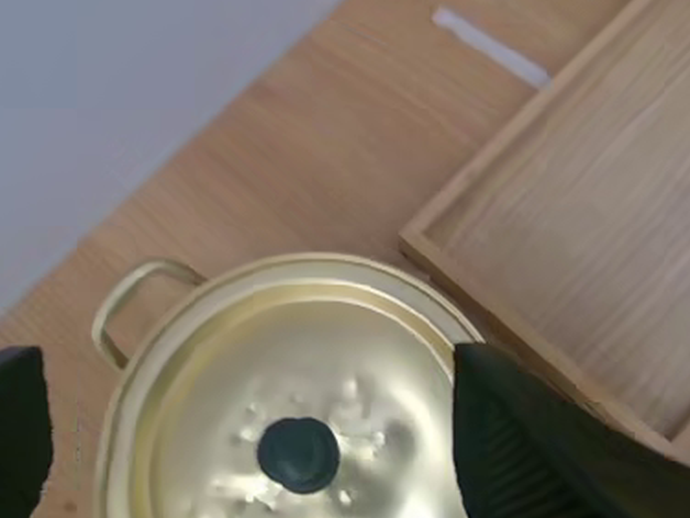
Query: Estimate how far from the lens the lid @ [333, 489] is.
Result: 11.6 inches
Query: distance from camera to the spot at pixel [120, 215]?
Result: 17.8 inches
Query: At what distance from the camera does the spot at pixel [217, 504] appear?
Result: 11.9 inches
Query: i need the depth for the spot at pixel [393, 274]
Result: 12.7 inches
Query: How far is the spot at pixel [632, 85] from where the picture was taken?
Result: 16.0 inches
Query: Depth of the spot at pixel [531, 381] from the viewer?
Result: 3.8 inches
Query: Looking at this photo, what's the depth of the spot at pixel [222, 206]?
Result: 17.4 inches
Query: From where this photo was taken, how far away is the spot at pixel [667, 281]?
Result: 14.4 inches
